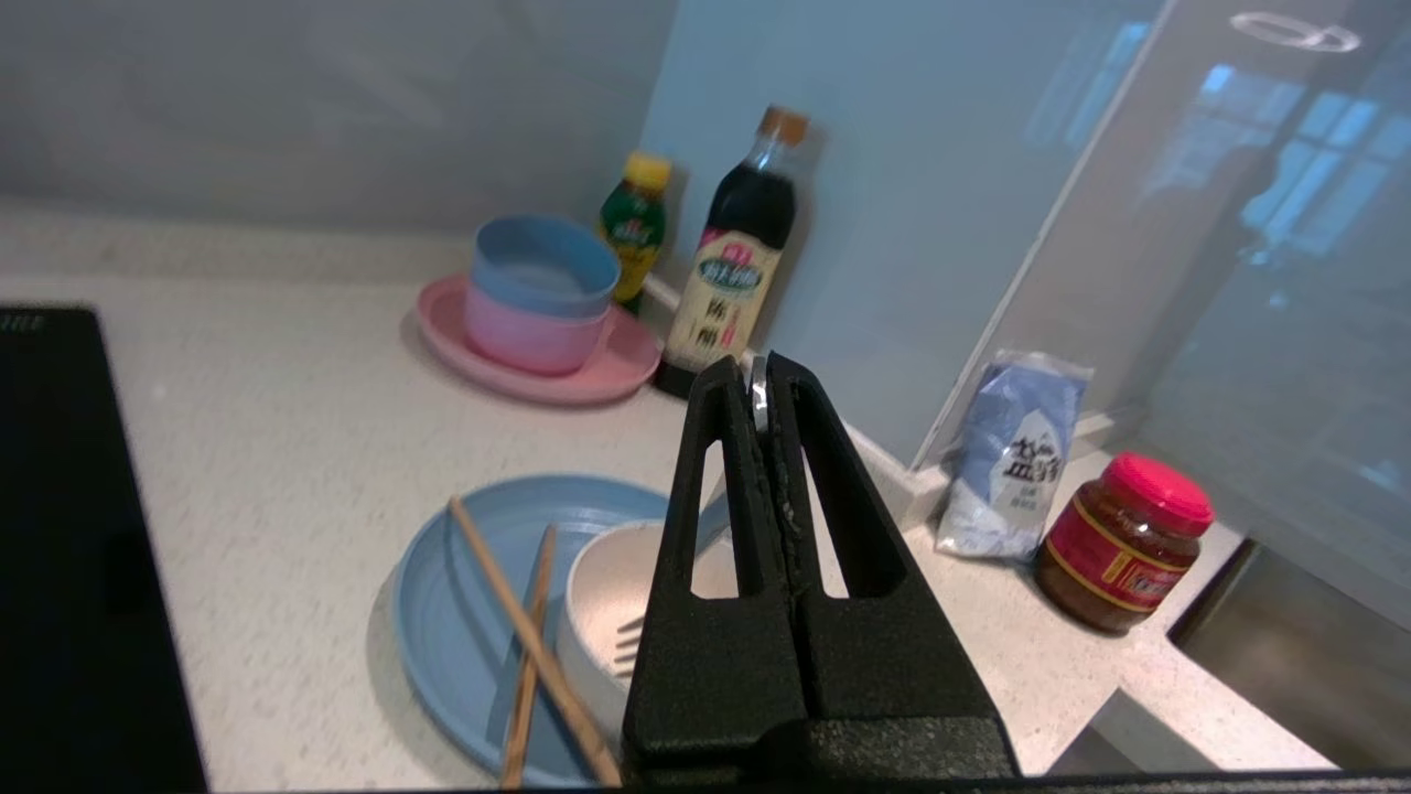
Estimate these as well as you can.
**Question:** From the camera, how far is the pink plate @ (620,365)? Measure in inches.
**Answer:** About 24.5in.

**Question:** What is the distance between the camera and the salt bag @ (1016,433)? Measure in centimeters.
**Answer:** It's 52.6cm away.

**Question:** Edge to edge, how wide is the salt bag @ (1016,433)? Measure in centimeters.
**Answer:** Maybe 7.5cm.

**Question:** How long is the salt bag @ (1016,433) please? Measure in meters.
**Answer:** I'd say 0.160m.

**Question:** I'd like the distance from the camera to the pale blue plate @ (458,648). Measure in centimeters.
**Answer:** Depth: 32.2cm.

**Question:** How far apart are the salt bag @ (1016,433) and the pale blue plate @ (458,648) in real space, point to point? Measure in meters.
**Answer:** It comes to 0.408m.

